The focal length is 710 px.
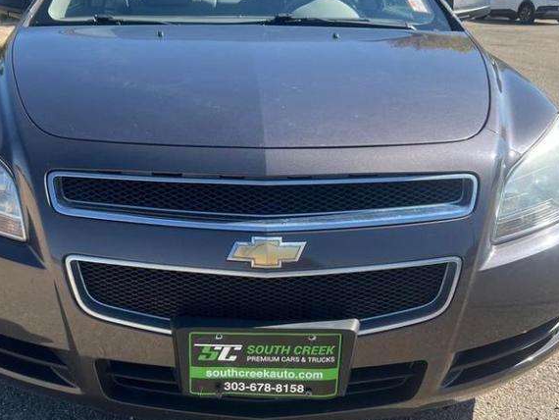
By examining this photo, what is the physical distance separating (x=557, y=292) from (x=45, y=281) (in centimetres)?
128

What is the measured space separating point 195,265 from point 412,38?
143 cm

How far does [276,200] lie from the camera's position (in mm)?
1619

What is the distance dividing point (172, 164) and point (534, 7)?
2458 centimetres

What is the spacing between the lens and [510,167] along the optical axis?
1818 millimetres

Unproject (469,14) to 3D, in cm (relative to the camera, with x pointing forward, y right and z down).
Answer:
(360, 93, -97)

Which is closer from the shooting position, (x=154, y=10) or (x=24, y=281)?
(x=24, y=281)

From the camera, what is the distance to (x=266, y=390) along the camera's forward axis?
1648 millimetres

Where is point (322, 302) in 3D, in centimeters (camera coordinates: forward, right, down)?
(162, 10, 21)

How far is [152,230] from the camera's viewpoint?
1.57 m

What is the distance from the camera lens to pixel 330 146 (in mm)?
1706

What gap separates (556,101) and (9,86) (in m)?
7.06

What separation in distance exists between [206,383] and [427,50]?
140 cm

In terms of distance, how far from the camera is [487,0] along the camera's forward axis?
12.3 feet

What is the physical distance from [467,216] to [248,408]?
0.69 m

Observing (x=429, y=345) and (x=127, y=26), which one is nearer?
(x=429, y=345)

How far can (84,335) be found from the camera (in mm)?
1627

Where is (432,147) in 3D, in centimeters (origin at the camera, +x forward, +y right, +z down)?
(175, 37, -15)

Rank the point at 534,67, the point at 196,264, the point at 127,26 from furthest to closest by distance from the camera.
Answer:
the point at 534,67 > the point at 127,26 > the point at 196,264

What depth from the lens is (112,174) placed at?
1.64 meters

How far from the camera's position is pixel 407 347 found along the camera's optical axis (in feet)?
5.51

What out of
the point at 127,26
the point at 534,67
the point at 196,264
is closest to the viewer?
the point at 196,264
